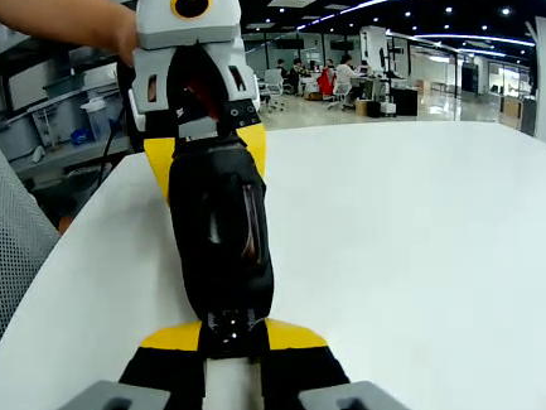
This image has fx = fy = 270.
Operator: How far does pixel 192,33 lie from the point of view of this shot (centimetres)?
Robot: 15.3 cm
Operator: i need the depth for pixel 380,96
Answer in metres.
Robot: 3.994 m
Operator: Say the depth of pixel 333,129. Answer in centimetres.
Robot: 49.3 cm
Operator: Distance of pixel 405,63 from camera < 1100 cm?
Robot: yep
